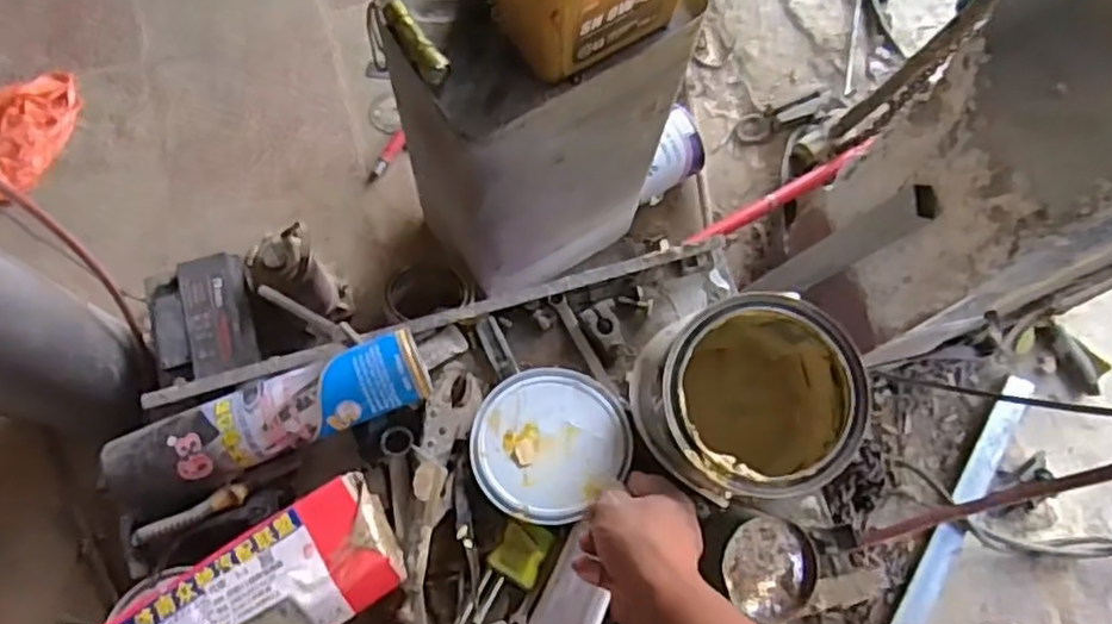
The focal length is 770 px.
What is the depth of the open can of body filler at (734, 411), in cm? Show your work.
Edge pixels: (628, 399), (869, 399)
Actual span ≈ 20.0 cm
Apparent span = 869 - 628 = 241 px
Depth = focal length × actual span / apparent span = 770 × 20.0 / 241 = 63.9 cm
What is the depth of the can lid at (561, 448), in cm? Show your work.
Edge pixels: (468, 447), (633, 447)
Actual span ≈ 14.6 cm
Apparent span = 633 - 468 = 165 px
Depth = focal length × actual span / apparent span = 770 × 14.6 / 165 = 68.1 cm
